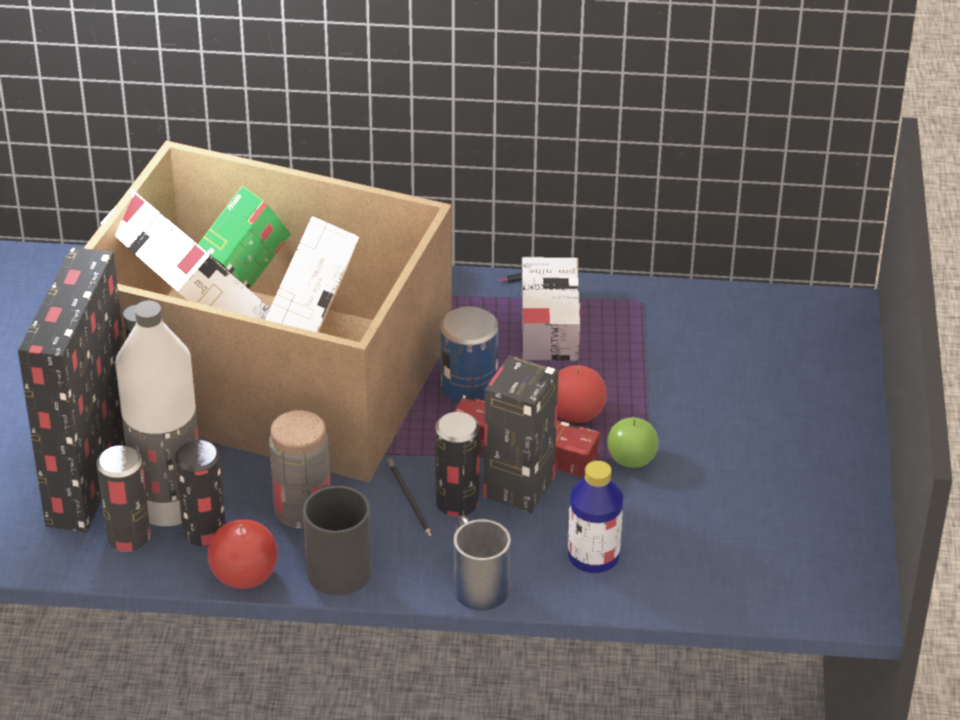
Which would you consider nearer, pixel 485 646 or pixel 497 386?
pixel 497 386

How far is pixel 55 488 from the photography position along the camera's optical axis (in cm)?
293.1

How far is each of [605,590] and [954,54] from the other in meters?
2.52

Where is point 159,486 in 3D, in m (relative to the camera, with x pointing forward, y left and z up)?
(2.938, 0.387, -0.153)

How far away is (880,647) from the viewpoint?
2851mm

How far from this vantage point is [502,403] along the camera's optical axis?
2906mm

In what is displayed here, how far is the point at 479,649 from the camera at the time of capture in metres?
3.84

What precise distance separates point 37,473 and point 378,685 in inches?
39.63

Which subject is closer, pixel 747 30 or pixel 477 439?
pixel 477 439

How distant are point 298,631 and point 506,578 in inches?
41.59

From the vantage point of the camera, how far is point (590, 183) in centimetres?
348.0

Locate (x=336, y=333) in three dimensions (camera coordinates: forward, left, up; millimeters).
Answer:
(3250, 192, 35)

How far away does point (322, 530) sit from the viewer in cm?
283.0

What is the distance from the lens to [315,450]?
2904 millimetres

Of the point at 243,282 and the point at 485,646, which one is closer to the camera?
the point at 243,282

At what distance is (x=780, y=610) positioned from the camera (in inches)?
113.57

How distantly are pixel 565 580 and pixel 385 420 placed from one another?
12.51 inches
